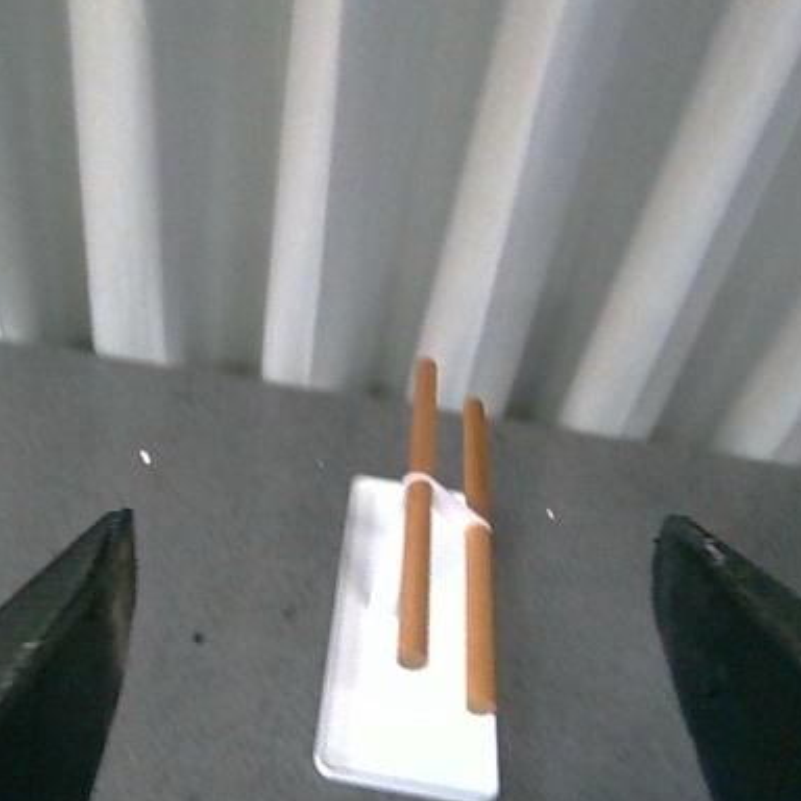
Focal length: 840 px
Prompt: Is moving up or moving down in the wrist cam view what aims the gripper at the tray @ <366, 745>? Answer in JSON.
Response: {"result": "down"}

